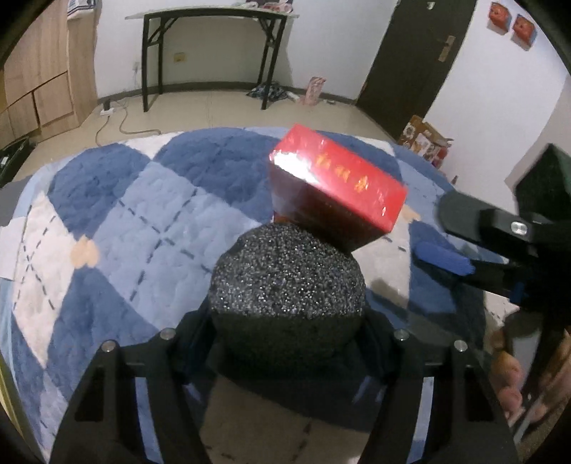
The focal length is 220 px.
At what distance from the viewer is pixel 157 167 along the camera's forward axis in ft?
0.528

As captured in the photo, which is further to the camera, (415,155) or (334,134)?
(415,155)

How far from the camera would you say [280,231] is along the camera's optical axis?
9.4 centimetres

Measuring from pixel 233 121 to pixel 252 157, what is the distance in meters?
1.154

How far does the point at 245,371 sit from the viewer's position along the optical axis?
101mm

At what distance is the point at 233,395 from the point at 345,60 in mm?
2108

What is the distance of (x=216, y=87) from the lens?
54.48 inches

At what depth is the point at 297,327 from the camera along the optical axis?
0.078 meters

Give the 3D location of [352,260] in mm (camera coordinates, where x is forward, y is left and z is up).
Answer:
(94, -31, -11)

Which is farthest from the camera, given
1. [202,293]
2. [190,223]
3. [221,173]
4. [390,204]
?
[221,173]

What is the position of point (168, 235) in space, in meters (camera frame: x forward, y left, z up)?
(0.132, 0.075, 0.000)

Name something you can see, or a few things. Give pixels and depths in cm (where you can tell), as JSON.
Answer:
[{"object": "red box", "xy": [335, 186], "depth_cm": 7.3}, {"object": "black speckled foam cylinder", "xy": [287, 285], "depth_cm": 8.3}, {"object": "black-legged table", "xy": [210, 12]}, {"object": "dark door", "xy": [410, 49]}]

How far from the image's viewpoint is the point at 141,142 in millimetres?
177

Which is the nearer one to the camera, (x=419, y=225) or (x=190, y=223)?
(x=190, y=223)

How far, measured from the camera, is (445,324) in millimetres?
138

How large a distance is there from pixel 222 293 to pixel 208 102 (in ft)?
5.090

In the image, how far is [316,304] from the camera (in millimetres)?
81

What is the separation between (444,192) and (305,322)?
277 mm
